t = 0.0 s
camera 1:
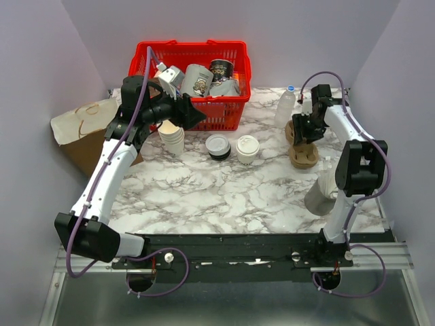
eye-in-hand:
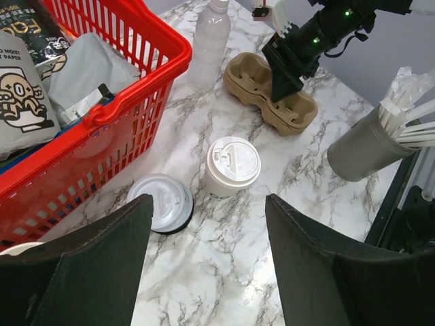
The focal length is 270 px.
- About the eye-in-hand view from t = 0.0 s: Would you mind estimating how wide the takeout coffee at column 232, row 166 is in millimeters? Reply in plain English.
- The physical width of the takeout coffee at column 232, row 166 comes out to 84 mm.
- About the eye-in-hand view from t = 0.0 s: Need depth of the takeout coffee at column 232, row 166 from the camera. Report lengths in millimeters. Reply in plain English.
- The distance from the camera to the takeout coffee at column 232, row 166 is 405 mm.
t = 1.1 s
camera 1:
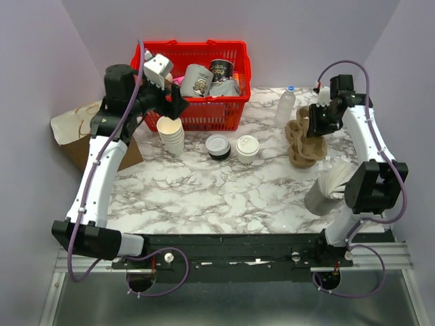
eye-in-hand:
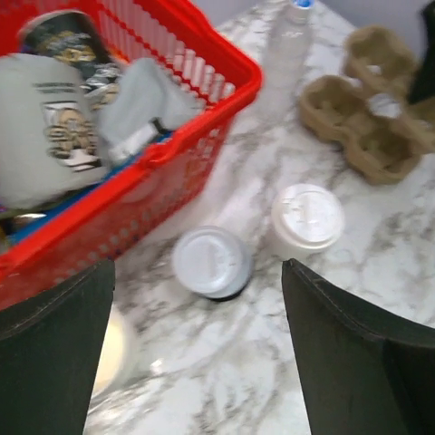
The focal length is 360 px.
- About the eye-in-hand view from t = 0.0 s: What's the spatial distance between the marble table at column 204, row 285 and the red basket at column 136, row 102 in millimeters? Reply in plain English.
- The direct distance between the marble table at column 204, row 285 and the red basket at column 136, row 102 works out to 311 mm.
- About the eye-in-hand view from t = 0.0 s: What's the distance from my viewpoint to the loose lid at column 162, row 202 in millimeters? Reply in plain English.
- Seen from the camera, the loose lid at column 162, row 202 lies at a depth of 437 mm.
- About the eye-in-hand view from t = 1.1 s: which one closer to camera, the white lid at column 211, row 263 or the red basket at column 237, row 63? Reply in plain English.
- Between the white lid at column 211, row 263 and the red basket at column 237, row 63, the one closer to the camera is the red basket.
